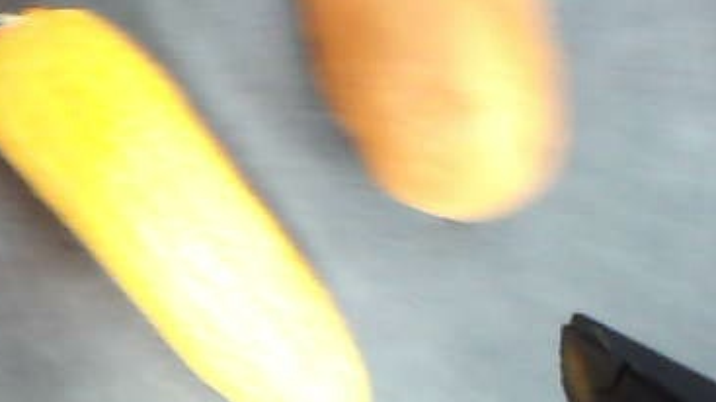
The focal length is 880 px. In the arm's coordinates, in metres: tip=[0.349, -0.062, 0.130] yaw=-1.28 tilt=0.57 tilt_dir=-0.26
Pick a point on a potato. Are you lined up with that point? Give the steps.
Potato: pixel (430, 41)
Going straight down, the gripper lands at: (152, 322)
Gap right in the picture ≈ 0.063 m
Gap up in the picture ≈ 0.069 m
Picture right, in the arm's axes = (cos(yaw), sin(yaw)) = (cos(-1.28), sin(-1.28)) = (0.287, -0.958)
Picture up, in the arm's axes = (-sin(yaw), cos(yaw)) = (0.958, 0.287)
Move = gap right · picture right + gap up · picture up = 0.063 · (0.287, -0.958) + 0.069 · (0.958, 0.287) = (0.084, -0.041) m
Target = tip + move = (0.349, -0.062) + (0.084, -0.041) = (0.433, -0.103) m
Length of the move = √(0.084² + (-0.041)²) = 0.093 m
Lined up (within 0.02 m)? 0.093 ≥ 0.02, so no
